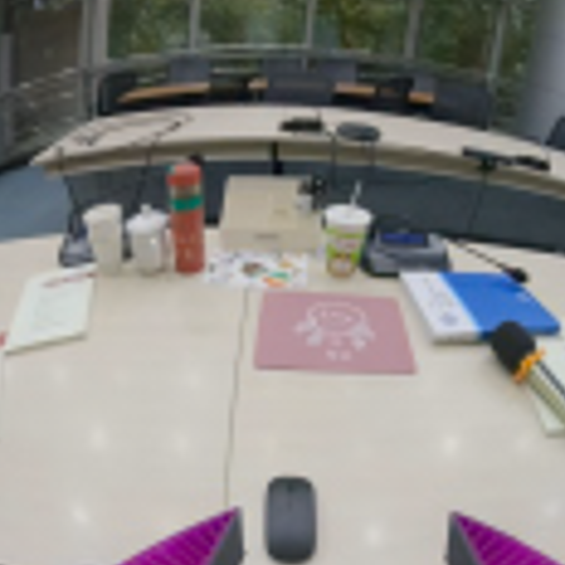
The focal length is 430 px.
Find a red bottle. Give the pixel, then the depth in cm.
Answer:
(187, 221), 82.0 cm

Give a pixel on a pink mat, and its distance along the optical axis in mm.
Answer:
(338, 328), 732 mm

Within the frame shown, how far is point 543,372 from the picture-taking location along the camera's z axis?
589 millimetres

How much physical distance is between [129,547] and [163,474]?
109 mm

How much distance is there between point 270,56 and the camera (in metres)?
4.813

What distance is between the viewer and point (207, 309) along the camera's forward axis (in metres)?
0.778

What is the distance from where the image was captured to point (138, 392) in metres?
0.606

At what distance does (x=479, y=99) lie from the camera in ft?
11.478

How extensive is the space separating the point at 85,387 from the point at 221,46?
5.210 metres

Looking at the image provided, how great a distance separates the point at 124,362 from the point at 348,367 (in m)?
0.364

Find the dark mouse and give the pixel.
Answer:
(289,518)

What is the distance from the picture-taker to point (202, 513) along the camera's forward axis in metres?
0.442

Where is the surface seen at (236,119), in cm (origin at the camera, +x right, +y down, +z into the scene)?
(-27.2, -89.6, 220.2)

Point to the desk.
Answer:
(143, 426)

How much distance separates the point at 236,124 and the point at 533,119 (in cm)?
321.4

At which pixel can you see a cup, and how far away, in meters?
[348, 245], 0.816 meters

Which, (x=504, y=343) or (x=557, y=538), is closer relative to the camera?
(x=557, y=538)

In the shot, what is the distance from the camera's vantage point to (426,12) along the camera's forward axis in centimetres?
439.1

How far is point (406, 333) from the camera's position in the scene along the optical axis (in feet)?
2.389

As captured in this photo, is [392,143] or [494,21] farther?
[494,21]

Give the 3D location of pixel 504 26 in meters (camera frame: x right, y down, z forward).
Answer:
(2.664, -3.584, 4.294)

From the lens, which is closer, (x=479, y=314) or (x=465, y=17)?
(x=479, y=314)
